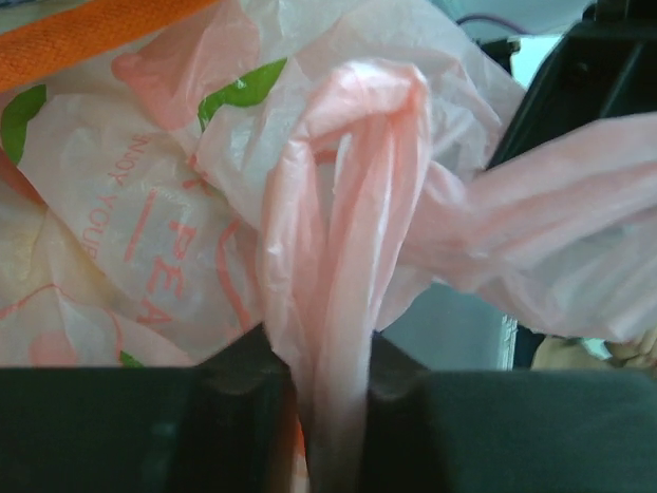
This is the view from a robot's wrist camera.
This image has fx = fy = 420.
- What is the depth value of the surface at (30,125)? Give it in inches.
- The camera is 6.8 inches from the surface at (30,125).
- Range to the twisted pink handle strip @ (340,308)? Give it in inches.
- About 3.3 inches from the camera.
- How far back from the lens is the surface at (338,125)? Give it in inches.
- Around 3.6 inches.
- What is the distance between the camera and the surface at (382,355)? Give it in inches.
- About 3.4 inches.
